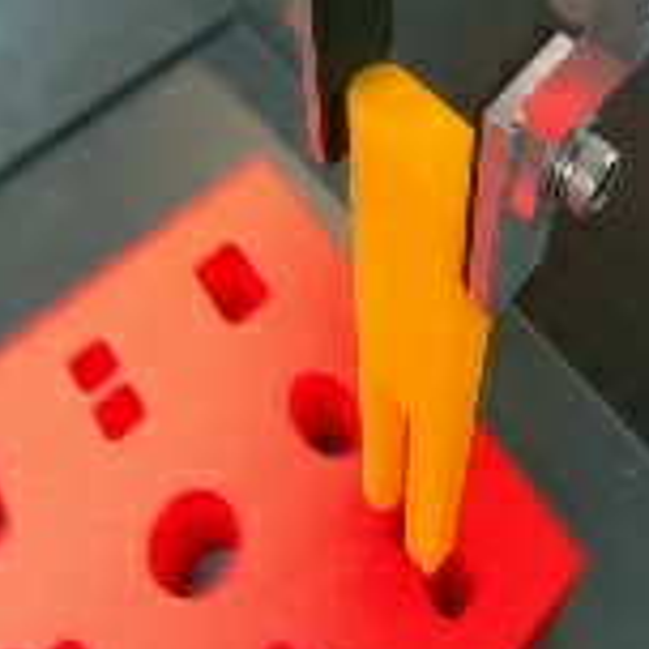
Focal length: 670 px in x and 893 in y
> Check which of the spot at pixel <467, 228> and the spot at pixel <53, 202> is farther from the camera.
spot at pixel <53, 202>
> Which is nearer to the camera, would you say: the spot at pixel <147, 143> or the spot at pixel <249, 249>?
spot at pixel <249, 249>
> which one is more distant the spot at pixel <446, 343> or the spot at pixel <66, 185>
spot at pixel <66, 185>
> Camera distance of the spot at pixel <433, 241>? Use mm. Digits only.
144
